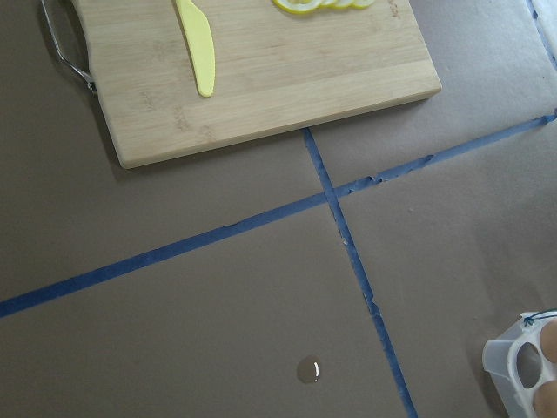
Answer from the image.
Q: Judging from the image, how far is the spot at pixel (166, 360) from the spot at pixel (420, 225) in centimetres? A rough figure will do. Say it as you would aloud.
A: Twenty-seven centimetres.
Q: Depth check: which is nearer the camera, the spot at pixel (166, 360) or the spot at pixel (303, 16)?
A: The spot at pixel (166, 360).
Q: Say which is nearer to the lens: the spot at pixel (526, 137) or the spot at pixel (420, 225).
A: The spot at pixel (420, 225).
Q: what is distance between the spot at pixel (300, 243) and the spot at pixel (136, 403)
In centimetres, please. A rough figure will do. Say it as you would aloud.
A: Seventeen centimetres.
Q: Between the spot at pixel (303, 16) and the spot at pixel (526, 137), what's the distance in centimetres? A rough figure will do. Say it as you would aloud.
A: Thirty-one centimetres.
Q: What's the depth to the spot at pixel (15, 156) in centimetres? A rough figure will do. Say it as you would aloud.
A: Twenty-eight centimetres.
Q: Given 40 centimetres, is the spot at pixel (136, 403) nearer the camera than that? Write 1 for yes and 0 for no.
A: 1
